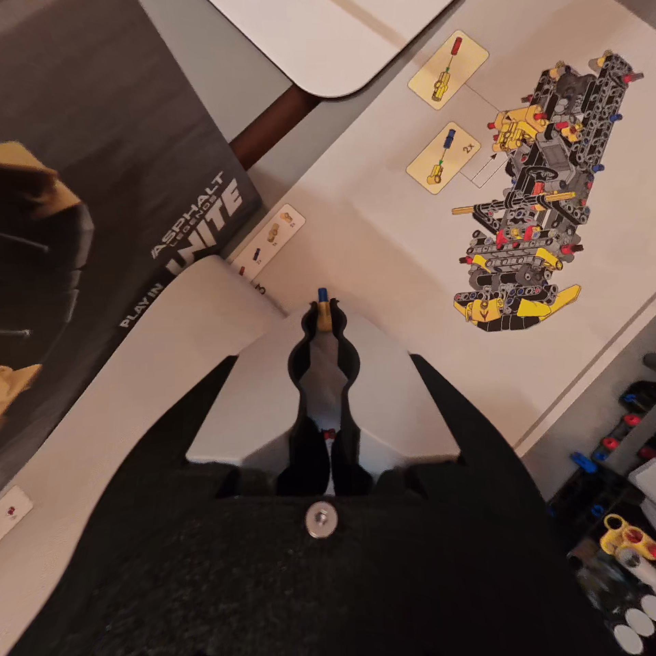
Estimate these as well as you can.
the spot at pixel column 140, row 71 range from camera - 0.077 meters
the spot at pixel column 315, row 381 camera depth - 0.144 meters
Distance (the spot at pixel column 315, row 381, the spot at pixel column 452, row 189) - 0.131 meters
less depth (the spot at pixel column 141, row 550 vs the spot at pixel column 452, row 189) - the spot at pixel column 141, row 550
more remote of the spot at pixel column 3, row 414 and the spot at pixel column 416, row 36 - the spot at pixel column 416, row 36
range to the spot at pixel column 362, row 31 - 0.162 meters
